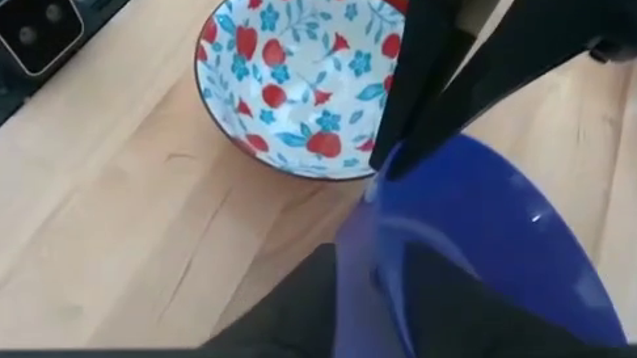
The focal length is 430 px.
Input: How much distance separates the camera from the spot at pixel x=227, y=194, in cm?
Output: 23 centimetres.
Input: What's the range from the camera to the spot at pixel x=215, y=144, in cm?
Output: 24 centimetres.
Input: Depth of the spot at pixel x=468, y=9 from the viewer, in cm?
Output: 12 centimetres.
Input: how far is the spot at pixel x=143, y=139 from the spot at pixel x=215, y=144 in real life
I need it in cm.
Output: 4 centimetres.
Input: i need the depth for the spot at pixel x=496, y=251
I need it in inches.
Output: 7 inches.
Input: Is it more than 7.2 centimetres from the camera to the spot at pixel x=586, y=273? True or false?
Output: True.
